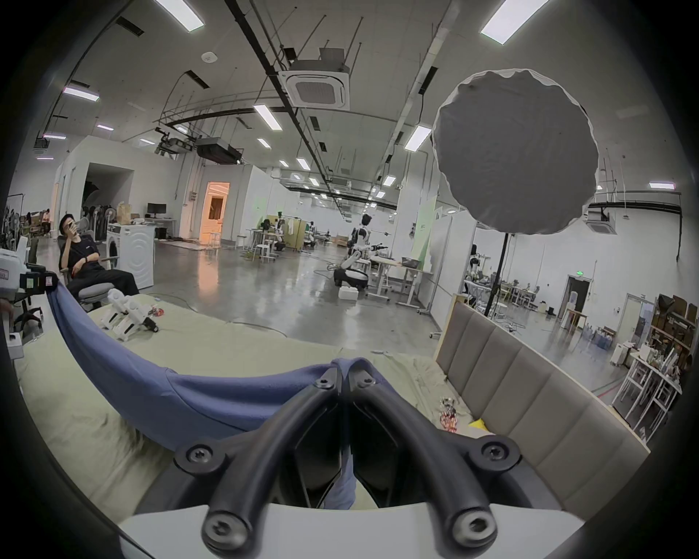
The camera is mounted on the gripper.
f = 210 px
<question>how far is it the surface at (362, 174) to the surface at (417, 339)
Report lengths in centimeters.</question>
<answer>That's roughly 698.4 centimeters.</answer>
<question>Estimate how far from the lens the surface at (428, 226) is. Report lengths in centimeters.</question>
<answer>It's roughly 351.3 centimeters from the lens.</answer>
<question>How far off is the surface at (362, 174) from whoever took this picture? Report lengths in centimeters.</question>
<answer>It's 740.0 centimeters away.</answer>
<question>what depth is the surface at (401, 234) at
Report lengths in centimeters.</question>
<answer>565.4 centimeters.</answer>
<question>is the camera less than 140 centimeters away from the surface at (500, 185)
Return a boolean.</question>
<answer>True</answer>
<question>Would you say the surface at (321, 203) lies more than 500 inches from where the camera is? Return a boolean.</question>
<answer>False</answer>
